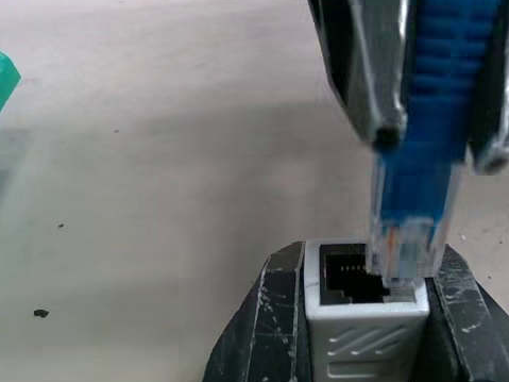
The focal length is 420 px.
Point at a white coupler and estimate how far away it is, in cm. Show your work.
Position in the image: (361, 333)
Edges: (307, 324), (424, 324)
Apparent size = 424 - 307 = 117 px
Real size: about 1.9 cm
Depth = focal length * real size / apparent size = 420 * 1.9 / 117 = 6.8 cm
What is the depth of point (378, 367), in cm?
7.6
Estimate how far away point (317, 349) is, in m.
0.073
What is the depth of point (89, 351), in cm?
9.3
